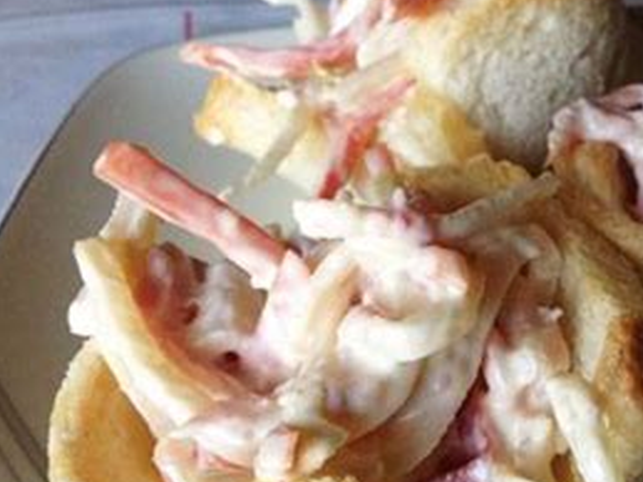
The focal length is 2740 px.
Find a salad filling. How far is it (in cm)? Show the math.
Location: (356, 363)
Endpoints: (78, 249), (619, 468)
Size in the image = √((619 - 78)² + (468 - 249)²) = 584 px
Real size ≈ 7.2 cm
Distance = focal length · real size / size in the image = 2740 · 7.2 / 584 = 33.8 cm
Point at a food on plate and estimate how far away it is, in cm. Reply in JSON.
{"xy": [358, 418], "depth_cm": 33.0}
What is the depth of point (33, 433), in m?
0.373
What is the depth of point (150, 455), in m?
0.344
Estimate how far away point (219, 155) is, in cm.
42.1
